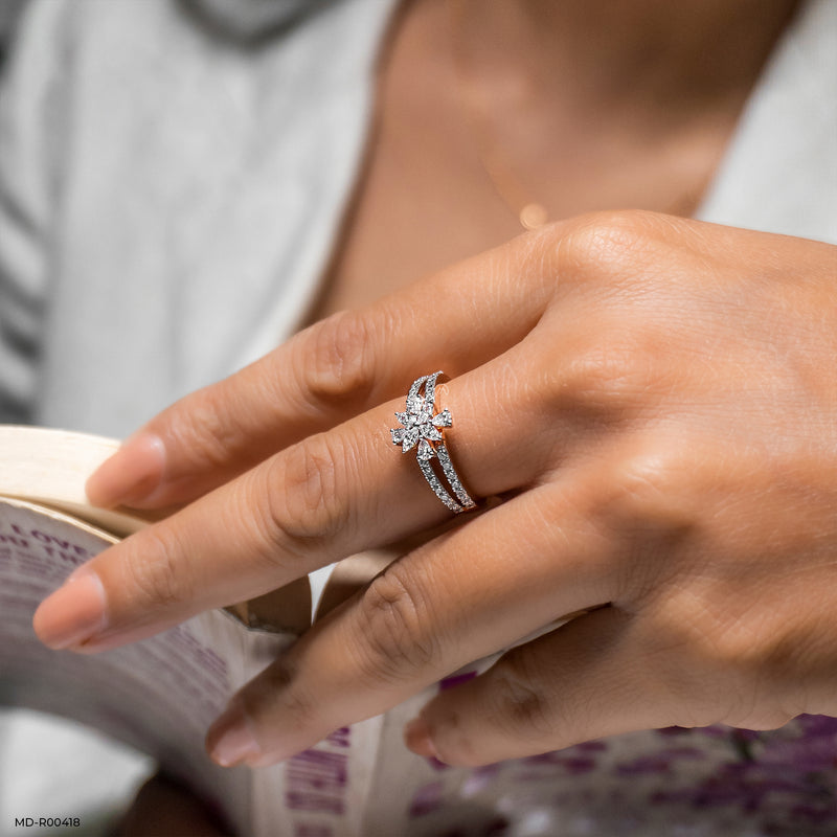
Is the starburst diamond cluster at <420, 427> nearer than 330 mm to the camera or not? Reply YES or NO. YES
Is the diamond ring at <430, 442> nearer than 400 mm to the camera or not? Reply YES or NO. YES
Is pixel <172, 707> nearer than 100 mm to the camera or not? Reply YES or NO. NO
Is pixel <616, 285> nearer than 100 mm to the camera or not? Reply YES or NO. NO
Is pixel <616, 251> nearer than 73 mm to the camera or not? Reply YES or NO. NO
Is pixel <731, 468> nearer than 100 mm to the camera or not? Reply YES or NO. NO
